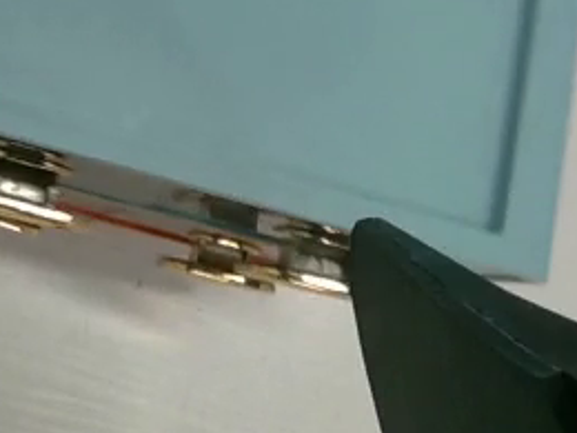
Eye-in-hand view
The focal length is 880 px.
Q1. Tell which is farther away: pixel x=247, y=409 or pixel x=169, y=143.
A1. pixel x=247, y=409

Q2. Is it more than 100 mm from the camera to pixel x=127, y=389? Return a boolean.
A2. true

Q3. How much distance separates the camera from pixel x=529, y=260 in millimeters?
A3. about 214 mm

